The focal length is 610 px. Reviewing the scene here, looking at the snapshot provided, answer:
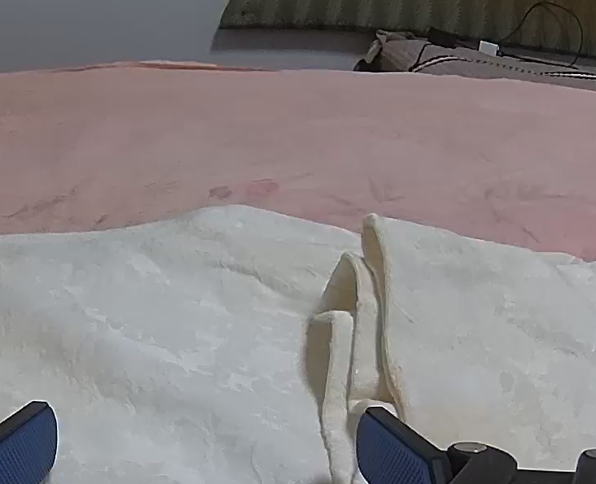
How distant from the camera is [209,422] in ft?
0.597

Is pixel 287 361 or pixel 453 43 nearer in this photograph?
pixel 287 361

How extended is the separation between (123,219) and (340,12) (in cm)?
130.9

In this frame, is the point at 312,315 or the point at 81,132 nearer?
the point at 312,315

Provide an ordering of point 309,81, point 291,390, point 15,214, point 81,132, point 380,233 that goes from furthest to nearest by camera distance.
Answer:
1. point 309,81
2. point 81,132
3. point 15,214
4. point 380,233
5. point 291,390

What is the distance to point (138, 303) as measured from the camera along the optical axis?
0.228 meters

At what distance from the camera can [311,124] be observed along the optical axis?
518mm

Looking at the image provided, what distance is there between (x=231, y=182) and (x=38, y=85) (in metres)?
0.335

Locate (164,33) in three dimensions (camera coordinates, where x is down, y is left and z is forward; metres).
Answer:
(-0.547, 0.334, 1.500)

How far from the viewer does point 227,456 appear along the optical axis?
6.80 inches

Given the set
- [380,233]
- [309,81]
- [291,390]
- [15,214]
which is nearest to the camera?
[291,390]

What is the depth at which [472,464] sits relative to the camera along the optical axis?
0.314ft

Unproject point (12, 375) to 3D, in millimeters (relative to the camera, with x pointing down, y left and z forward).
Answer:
(46, 98, 192)

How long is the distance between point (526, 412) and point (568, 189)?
275mm

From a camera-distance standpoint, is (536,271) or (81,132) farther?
(81,132)

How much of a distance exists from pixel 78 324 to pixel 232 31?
143.1 centimetres

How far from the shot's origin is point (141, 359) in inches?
7.82

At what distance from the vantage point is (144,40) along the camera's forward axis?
4.930 feet

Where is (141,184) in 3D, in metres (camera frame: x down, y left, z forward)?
(-0.037, 0.097, 0.371)

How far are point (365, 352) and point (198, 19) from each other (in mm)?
1450

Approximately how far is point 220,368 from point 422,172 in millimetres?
277

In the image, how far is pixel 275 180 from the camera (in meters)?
0.396

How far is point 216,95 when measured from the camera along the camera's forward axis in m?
0.586
